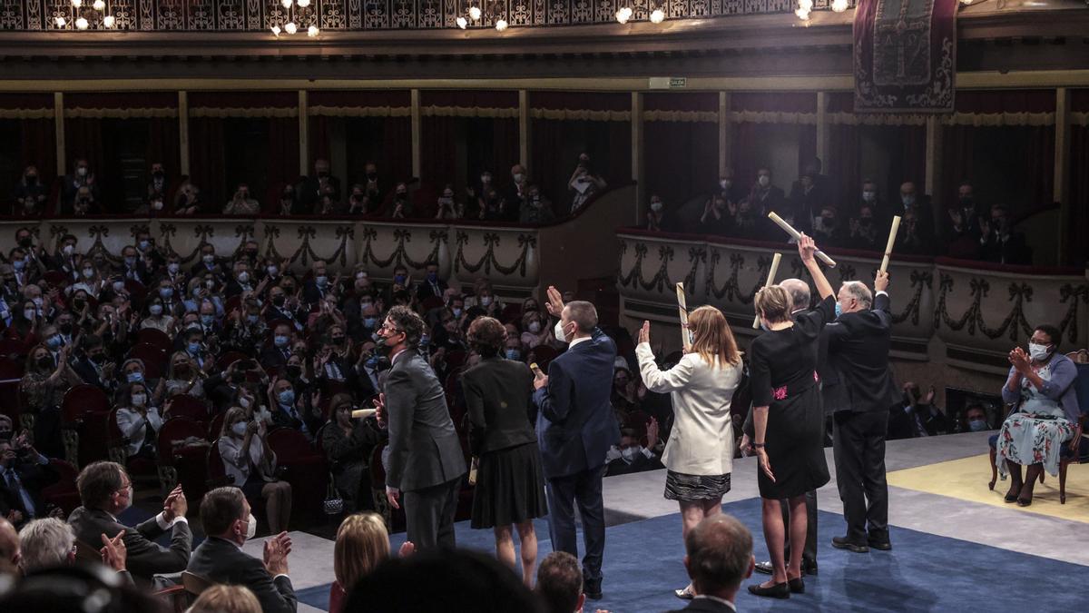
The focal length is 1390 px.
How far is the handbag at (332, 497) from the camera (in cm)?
1006.2
